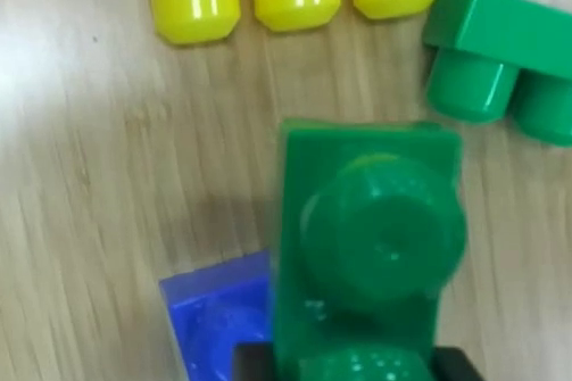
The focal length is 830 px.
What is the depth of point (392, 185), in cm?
14.0
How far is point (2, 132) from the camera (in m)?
0.28
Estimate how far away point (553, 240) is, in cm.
30.5
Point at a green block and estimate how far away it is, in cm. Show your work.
Pixel: (535, 60)
Edge pixels: (514, 121), (549, 7)
Size in the image = sqrt((549 - 514)^2 + (121 - 7)^2) = 119 px
True size ≈ 3.8 cm
Depth = focal length * true size / size in the image = 830 * 3.8 / 119 = 26.5 cm
